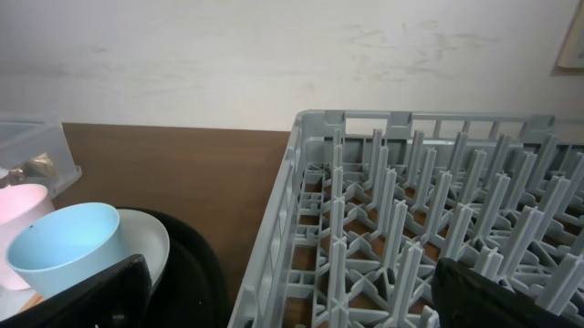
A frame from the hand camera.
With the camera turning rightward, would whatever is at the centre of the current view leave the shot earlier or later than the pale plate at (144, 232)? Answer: later
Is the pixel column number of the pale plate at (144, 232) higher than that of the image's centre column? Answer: no
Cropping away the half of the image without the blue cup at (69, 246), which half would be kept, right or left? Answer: left
